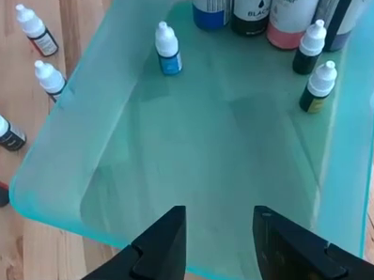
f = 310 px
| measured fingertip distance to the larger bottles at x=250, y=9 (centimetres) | 20.6 |
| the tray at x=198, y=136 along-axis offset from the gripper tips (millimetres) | 145 |
